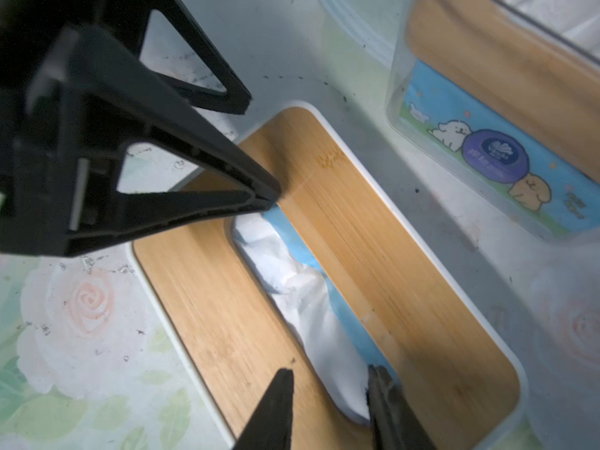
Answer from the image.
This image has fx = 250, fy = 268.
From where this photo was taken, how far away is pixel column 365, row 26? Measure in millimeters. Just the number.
233
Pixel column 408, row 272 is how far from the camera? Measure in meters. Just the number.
0.116
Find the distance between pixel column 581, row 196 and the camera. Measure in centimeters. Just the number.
12.4
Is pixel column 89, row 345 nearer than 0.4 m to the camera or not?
yes
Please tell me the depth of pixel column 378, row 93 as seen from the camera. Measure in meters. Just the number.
0.217
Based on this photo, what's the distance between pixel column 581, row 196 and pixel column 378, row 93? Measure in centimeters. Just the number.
15.6
